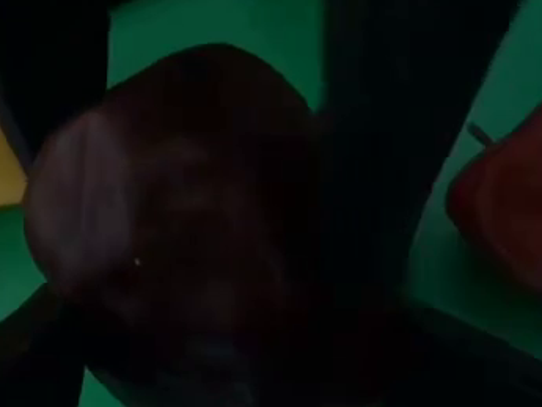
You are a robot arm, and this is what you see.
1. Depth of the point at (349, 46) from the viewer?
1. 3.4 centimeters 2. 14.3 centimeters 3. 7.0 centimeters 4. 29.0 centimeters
3
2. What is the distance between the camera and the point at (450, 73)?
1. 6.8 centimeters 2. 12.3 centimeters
1
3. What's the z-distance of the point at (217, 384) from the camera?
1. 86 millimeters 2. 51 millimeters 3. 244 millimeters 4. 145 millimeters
1
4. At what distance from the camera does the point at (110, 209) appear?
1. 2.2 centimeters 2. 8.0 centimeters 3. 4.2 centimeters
2
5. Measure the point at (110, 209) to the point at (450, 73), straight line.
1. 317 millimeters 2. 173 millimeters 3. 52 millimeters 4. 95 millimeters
3
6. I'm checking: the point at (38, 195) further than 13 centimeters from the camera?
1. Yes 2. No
2
